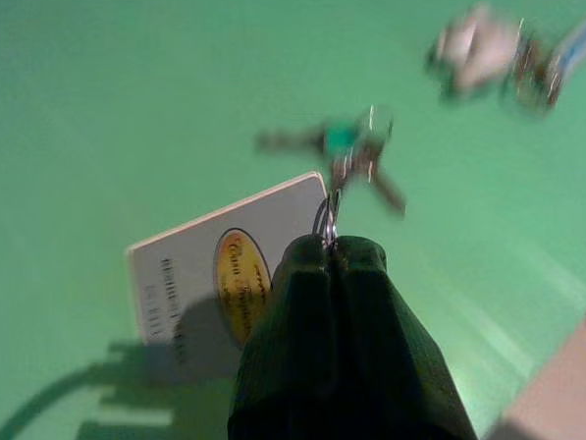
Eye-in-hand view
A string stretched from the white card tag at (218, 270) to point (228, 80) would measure 109mm.
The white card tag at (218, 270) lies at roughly 160mm from the camera.
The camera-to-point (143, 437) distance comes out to 135mm.
